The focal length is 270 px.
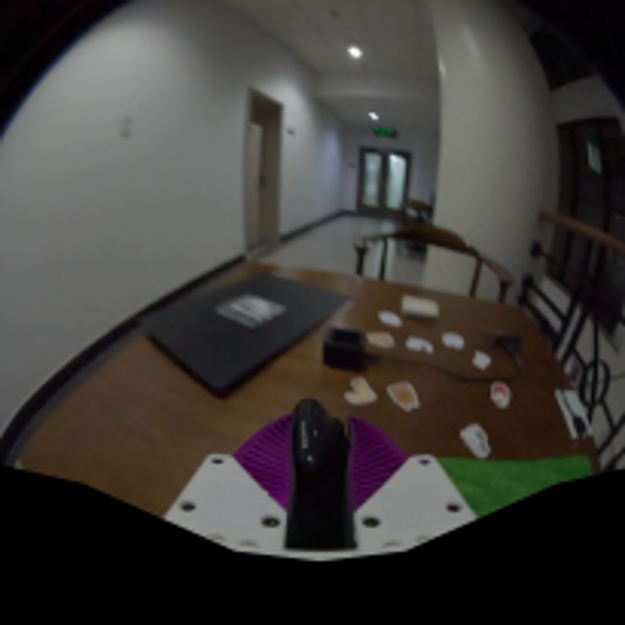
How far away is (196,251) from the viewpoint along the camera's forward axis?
2.163 meters

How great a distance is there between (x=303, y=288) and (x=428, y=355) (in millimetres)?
276

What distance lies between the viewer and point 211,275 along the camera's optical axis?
2457 millimetres

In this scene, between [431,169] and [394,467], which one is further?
[431,169]

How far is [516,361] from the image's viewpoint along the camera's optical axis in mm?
327

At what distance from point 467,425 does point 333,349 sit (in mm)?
182

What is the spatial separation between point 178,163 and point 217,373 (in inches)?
79.59

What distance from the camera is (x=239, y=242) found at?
2.774 meters

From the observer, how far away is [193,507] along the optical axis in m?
0.065

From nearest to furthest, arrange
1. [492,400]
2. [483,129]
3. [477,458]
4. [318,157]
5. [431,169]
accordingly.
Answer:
[477,458] < [492,400] < [483,129] < [318,157] < [431,169]

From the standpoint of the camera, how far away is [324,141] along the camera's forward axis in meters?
4.401

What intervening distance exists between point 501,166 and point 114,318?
248.5 cm

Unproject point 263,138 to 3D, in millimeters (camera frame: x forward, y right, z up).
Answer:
(2952, -663, 2310)

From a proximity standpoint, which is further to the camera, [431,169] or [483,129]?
[431,169]

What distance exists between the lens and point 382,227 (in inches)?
221.24

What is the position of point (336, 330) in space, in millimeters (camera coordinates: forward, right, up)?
(341, 31, -23)

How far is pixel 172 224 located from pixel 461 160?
6.667 ft

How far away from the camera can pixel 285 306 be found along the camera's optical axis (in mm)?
447

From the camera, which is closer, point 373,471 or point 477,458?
point 373,471

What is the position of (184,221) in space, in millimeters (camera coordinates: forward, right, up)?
(1909, -1047, 750)

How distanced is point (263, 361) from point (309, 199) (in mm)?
4624

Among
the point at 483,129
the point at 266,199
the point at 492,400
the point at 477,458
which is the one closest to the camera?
the point at 477,458

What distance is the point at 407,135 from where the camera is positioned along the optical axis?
492.5 centimetres
